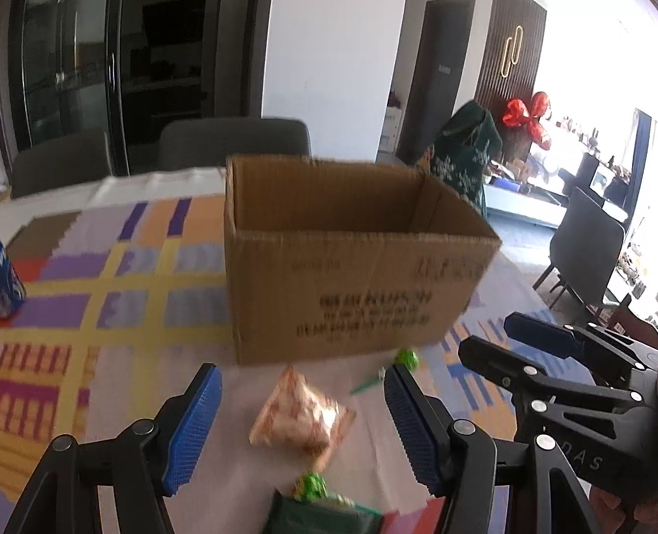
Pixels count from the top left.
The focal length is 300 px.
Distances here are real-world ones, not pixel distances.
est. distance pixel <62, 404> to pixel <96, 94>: 316.1 centimeters.
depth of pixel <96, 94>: 188.0 centimeters.
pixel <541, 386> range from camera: 9.3 centimeters.
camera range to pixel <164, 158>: 60.0 centimeters.
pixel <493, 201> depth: 225.0 centimeters.
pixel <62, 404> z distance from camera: 18.2 centimeters.
